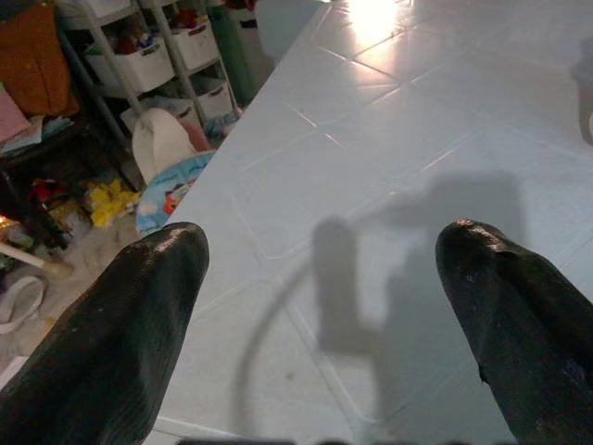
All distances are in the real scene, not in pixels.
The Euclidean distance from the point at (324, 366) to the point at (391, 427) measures 0.040 m.
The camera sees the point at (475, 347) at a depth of 0.084 m.
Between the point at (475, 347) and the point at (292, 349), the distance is 0.121 m.
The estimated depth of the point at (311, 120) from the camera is 0.373 m.
